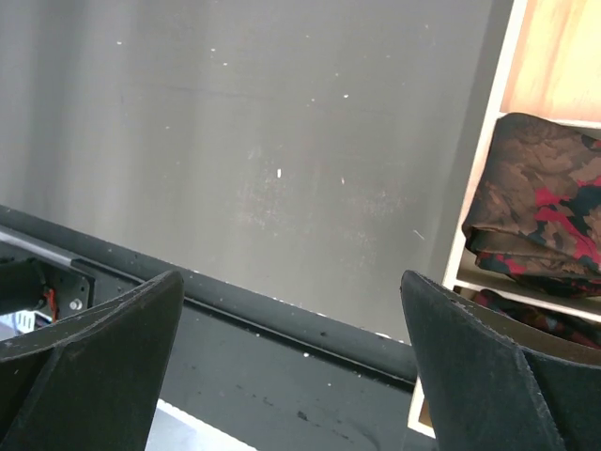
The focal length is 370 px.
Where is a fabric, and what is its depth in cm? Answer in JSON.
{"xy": [532, 221], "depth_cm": 19.3}
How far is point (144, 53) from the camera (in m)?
0.40
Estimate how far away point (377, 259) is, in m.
0.31
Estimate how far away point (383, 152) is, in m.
0.30
